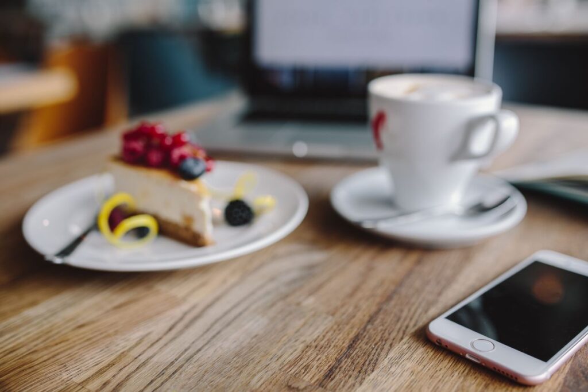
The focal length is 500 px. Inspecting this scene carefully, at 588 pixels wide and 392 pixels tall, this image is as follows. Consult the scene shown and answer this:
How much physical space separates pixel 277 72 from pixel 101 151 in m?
0.40

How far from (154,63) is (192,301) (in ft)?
7.16

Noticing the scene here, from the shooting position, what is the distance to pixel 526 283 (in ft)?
1.41

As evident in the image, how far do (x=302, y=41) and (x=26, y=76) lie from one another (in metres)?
1.71

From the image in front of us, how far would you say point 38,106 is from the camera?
1972 millimetres

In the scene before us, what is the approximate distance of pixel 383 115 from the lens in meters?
0.56

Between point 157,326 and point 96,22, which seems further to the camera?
point 96,22

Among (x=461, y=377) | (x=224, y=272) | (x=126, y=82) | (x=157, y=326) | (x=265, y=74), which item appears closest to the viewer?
(x=461, y=377)

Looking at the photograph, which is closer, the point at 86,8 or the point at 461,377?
the point at 461,377

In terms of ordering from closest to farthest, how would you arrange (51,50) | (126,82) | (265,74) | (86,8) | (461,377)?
(461,377)
(265,74)
(51,50)
(126,82)
(86,8)

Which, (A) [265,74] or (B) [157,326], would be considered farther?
(A) [265,74]

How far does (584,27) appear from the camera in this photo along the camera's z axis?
241 cm

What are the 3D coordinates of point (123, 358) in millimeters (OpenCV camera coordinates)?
(-123, 118, 363)

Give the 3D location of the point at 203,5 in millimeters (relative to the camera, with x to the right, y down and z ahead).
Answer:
(-723, -1523, 4004)

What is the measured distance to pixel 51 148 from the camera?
88 cm

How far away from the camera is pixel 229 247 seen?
0.46 metres

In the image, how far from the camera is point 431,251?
0.52 m

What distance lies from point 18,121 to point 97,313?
2.08 m

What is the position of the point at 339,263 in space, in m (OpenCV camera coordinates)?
(0.05, 0.07, 0.50)

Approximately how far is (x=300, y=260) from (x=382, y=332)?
14 cm

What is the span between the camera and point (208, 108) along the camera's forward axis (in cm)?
120

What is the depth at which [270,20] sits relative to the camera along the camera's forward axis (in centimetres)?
103

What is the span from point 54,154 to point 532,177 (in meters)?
0.75
